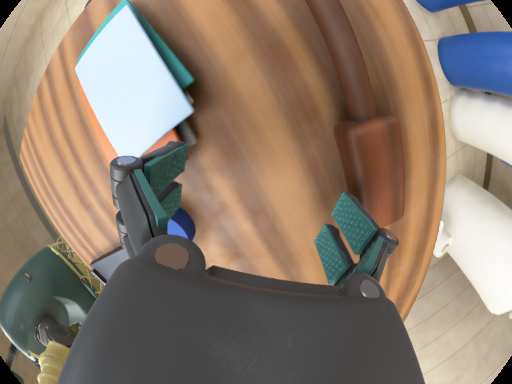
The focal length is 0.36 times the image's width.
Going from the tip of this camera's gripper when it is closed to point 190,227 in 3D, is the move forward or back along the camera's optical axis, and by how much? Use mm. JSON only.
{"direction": "forward", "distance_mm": 39}

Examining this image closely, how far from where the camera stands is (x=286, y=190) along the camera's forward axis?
0.159 m

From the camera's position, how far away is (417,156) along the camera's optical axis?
137 mm

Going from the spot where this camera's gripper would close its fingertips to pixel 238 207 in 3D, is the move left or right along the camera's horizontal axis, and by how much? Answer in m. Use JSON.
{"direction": "left", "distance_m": 0.019}

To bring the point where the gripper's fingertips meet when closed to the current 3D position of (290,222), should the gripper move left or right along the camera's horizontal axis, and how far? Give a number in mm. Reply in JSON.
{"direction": "right", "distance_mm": 31}

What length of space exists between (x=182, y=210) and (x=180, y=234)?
0.97 inches

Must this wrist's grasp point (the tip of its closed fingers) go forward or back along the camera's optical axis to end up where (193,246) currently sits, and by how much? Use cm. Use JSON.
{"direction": "back", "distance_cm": 8.7}

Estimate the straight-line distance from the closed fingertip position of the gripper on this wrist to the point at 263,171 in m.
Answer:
0.032

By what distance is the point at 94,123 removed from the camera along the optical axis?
0.115 meters

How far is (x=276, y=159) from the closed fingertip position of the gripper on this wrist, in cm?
3.9

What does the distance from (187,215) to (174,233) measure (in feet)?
0.076

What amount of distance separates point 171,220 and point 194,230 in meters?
0.033

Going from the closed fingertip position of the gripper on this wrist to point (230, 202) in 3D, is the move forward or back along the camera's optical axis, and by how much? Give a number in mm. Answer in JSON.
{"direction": "forward", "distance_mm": 37}

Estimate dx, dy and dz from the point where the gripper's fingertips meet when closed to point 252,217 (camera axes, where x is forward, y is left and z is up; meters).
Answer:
(0.044, 0.006, -0.019)

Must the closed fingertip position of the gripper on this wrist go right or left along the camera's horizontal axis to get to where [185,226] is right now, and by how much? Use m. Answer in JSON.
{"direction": "left", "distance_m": 0.068}

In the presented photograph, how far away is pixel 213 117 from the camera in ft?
0.435

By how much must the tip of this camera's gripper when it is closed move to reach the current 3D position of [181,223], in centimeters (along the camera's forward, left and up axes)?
(2.9, 7.1, -2.4)

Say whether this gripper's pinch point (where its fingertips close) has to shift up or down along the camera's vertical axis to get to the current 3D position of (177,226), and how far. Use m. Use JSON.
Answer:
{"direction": "down", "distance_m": 0.026}

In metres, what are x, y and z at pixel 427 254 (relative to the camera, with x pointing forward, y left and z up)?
(0.208, -0.302, -0.110)

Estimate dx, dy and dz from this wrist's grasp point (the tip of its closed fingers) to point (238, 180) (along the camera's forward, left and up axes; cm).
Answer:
(2.7, 1.7, 1.5)
